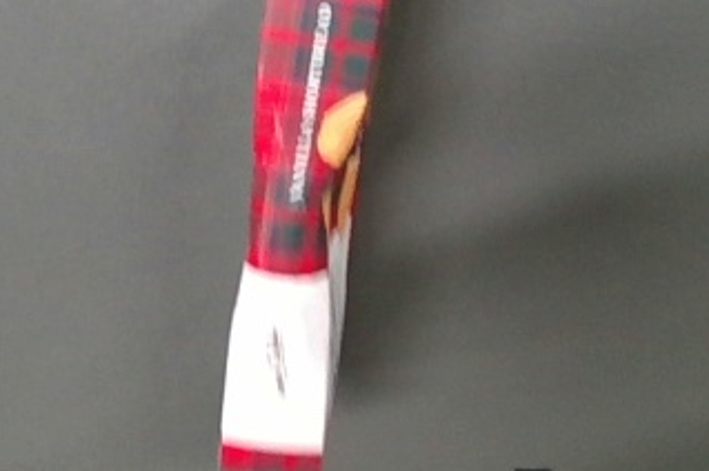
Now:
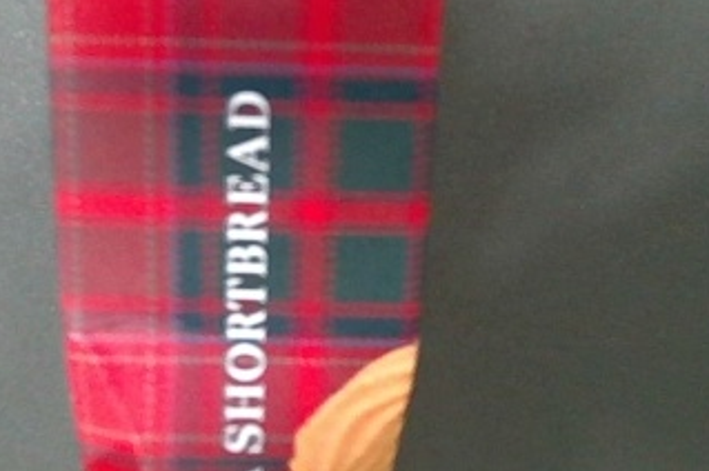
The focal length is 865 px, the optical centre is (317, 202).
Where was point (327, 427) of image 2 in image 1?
[343, 116]
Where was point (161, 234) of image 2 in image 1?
[300, 45]
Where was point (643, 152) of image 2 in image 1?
[495, 66]
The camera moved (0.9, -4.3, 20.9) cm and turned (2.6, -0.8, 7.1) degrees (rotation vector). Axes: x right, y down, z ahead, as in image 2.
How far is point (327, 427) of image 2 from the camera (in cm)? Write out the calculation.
Same point in image 1: (343, 116)
Lens distortion: small
With the camera's turn undone = (343, 116) rotated by (-2.6, 0.8, -7.1) degrees = (347, 152)
Shift in y = 152 − 427 = -275 px
Pixels from centre = 152 − 202 = -50 px
Depth = (focal length × move down − pixels from centre × move ahead) / shift = (865 × (-4.3) − (-50) × 20.9) / (-275) = (-3719.5 − (-1045)) / (-275) = -2674.5 / (-275) = 9.7 cm
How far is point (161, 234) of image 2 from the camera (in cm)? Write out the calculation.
Same point in image 1: (300, 45)
Lens distortion: small
With the camera's turn undone = (300, 45) rotated by (-2.6, 0.8, -7.1) degrees = (295, 88)
Shift in y = 88 − 234 = -146 px
Pixels from centre = 88 − 202 = -114 px
Depth = (focal length × move down − pixels from centre × move ahead) / shift = (865 × (-4.3) − (-114) × 20.9) / (-146) = (-3719.5 − (-2382.6)) / (-146) = -1336.9 / (-146) = 9.2 cm
